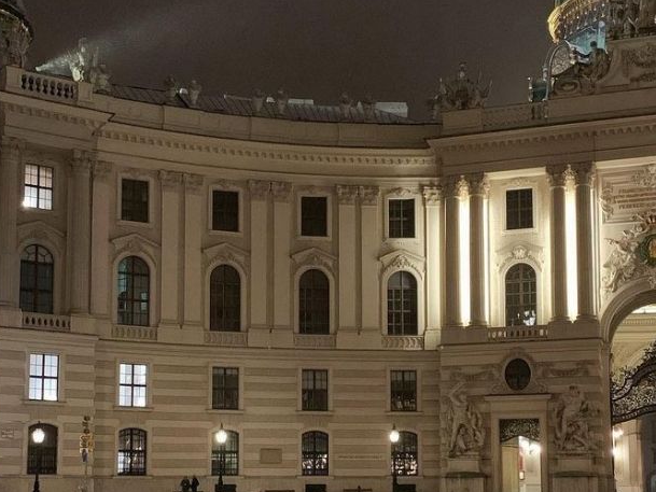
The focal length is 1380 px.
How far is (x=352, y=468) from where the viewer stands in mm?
60888

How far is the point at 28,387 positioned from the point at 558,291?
2244 centimetres

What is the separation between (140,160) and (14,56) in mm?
7079

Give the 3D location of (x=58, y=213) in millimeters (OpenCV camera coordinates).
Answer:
(-11220, -1347, 57431)

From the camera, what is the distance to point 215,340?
199 ft

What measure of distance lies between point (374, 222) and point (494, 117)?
23.9 ft

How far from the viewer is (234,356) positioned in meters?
60.7

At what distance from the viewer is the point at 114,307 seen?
5866cm

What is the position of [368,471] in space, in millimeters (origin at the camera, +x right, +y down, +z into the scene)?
(1807, 9941, 60983)

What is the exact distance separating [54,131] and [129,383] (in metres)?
11.0

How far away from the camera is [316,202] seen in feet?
208

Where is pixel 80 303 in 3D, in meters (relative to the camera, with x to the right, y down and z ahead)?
(-10.19, 2.35, 56.72)

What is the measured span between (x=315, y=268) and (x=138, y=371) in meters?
9.48

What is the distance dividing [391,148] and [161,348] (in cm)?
1417

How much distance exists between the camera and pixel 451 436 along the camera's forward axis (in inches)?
2334

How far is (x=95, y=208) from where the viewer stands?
58334mm

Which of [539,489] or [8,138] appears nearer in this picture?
[8,138]

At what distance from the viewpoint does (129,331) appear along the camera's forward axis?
193 feet

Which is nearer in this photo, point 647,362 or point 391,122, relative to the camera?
point 647,362

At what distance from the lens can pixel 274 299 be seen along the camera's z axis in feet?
203
